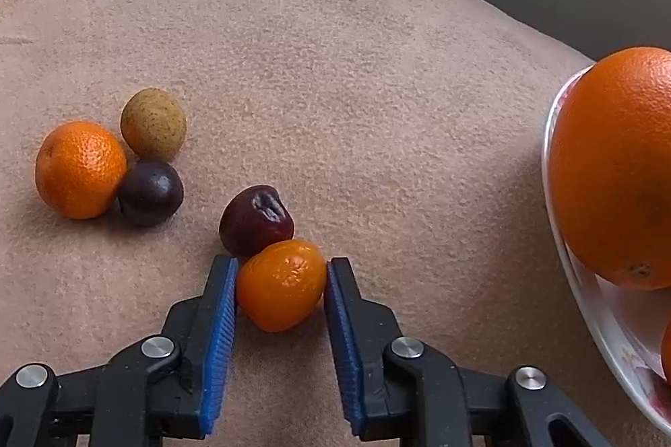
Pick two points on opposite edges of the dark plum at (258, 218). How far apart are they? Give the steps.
Physical size ~ 2.3 cm
Edge pixels: (220, 236), (284, 206)
Apparent size = sqrt((284 - 220)**2 + (236 - 206)**2) = 71 px
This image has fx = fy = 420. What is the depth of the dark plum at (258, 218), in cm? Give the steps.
Depth = focal length * physical size / apparent size = 420 * 2.3 / 71 = 13.6 cm
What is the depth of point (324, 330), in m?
0.121
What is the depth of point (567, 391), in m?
0.098
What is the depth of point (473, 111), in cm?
17.3
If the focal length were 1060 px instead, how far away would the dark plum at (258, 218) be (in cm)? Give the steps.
Depth = focal length * physical size / apparent size = 1060 * 2.3 / 71 = 34.3 cm
